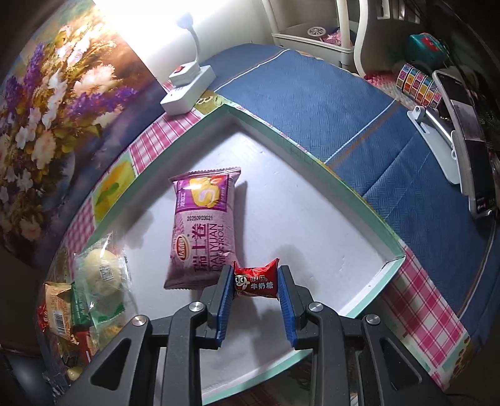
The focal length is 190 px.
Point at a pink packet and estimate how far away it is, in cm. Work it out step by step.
Location: (203, 220)
Opposite edges: (173, 226), (233, 229)
Size in pixels = sqrt((233 - 173)^2 + (229 - 226)^2) = 60 px
Physical size ≈ 4.7 cm
Depth = focal length * physical size / size in pixels = 190 * 4.7 / 60 = 14.9 cm
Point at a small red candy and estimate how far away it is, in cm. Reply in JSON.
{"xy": [250, 281], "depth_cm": 11.1}
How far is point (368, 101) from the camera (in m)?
0.178
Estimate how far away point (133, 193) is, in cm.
19.6
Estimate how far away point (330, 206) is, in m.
0.152
